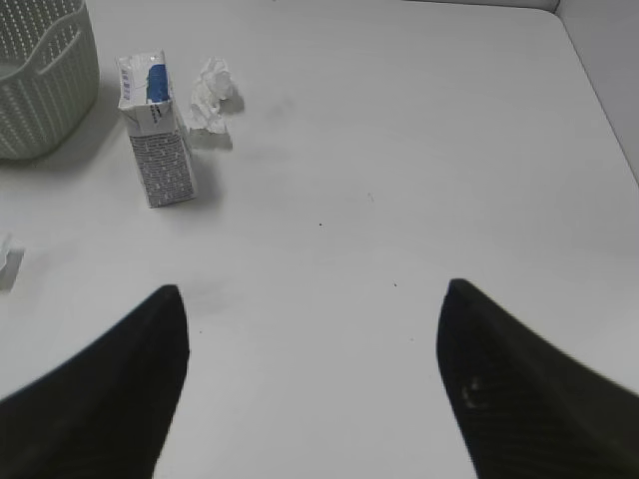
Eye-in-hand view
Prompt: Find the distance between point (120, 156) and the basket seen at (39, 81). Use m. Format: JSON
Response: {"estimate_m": 0.090}

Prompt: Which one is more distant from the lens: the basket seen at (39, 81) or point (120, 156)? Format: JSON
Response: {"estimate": "point (120, 156)"}

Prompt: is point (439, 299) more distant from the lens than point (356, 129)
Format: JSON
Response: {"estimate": false}

